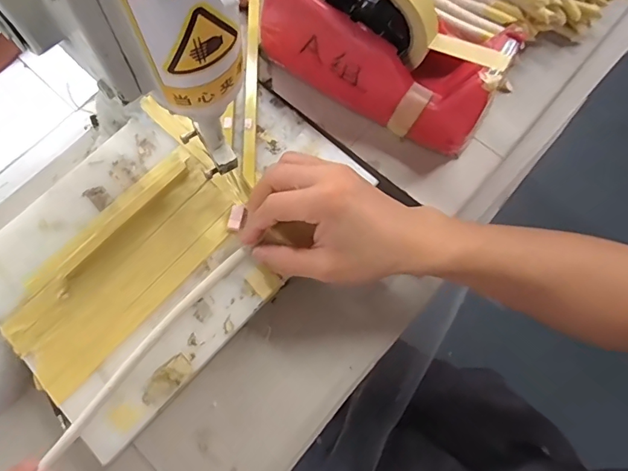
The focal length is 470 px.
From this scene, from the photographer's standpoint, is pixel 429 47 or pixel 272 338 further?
pixel 272 338

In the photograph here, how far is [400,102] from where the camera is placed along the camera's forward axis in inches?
14.69

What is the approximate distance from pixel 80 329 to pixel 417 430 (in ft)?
1.154

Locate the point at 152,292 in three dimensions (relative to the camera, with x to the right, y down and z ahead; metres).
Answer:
(-0.131, 0.045, 0.367)

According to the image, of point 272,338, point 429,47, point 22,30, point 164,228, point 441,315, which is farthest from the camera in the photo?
point 441,315

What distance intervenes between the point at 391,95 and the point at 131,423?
316mm

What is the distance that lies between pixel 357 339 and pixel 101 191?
0.258 meters

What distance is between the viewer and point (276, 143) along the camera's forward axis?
0.402m

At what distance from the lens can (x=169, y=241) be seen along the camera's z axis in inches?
14.72

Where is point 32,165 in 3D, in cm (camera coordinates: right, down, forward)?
(-29.1, -7.2, 44.2)

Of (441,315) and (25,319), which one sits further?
(441,315)

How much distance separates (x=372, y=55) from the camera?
347 millimetres

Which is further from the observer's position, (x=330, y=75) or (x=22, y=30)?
(x=330, y=75)

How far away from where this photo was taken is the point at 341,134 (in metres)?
0.408

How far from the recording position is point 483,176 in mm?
413

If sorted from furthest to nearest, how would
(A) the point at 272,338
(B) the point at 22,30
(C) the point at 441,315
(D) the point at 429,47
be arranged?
(C) the point at 441,315
(A) the point at 272,338
(D) the point at 429,47
(B) the point at 22,30

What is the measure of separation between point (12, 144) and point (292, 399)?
0.377 metres

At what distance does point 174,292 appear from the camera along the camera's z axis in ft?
1.206

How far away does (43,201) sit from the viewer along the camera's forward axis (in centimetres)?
37.0

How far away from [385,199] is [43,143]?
35.4 cm

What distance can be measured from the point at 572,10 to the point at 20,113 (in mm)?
534

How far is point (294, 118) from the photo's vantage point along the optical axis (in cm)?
41.0

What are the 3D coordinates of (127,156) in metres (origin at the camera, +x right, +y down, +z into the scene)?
(-0.165, -0.069, 0.387)
